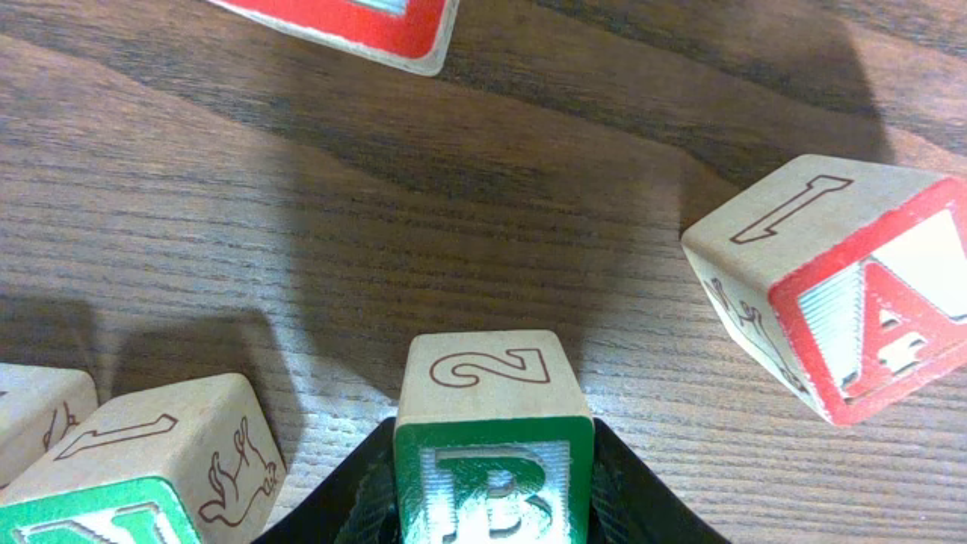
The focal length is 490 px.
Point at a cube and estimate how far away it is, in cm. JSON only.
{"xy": [162, 473], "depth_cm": 7.4}
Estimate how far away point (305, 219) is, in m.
0.091
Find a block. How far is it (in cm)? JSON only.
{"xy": [494, 428], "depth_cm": 7.3}
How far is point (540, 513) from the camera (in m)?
0.077
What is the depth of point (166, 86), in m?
0.083
